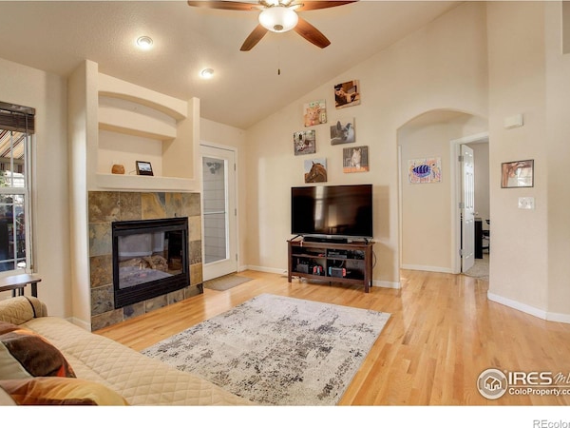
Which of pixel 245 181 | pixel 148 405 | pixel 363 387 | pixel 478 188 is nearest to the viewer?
pixel 148 405

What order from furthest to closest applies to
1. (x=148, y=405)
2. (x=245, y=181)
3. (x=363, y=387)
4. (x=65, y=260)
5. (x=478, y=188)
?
(x=478, y=188)
(x=245, y=181)
(x=65, y=260)
(x=363, y=387)
(x=148, y=405)

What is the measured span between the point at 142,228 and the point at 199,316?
119cm

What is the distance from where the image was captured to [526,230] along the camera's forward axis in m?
3.00

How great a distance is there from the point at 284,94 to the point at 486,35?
2.67 meters

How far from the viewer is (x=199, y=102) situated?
13.0 ft

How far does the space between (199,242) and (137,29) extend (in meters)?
2.51

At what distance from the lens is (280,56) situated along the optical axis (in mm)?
3548

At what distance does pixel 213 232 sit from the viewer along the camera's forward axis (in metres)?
4.78

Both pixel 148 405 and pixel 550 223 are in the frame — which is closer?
pixel 148 405

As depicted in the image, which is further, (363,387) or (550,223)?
(550,223)

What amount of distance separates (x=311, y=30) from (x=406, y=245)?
4033 mm

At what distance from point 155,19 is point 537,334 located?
14.6 ft

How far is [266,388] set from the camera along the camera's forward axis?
185 cm

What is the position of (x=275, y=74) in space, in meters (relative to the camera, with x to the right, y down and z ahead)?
(-0.12, -1.90, 3.88)

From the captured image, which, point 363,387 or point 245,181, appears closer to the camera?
point 363,387

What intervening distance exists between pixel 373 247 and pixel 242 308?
2025 mm

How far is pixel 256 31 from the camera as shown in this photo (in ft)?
7.74

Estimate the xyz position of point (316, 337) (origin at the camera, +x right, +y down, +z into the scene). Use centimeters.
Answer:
(29, 111, 255)

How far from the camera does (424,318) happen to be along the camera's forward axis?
115 inches

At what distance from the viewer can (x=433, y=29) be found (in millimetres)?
3633

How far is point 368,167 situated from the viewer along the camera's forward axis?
4.08 m

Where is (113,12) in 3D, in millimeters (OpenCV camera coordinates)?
(-1451, -1703, 2434)
